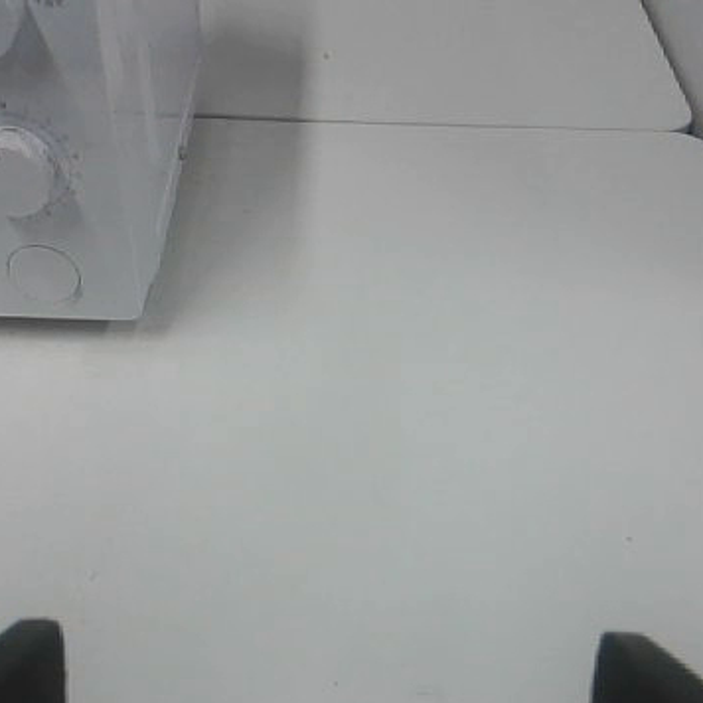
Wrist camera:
Please work out how wide the round button at (42,271) is.
Answer: The round button at (42,271): about 3.4 centimeters.
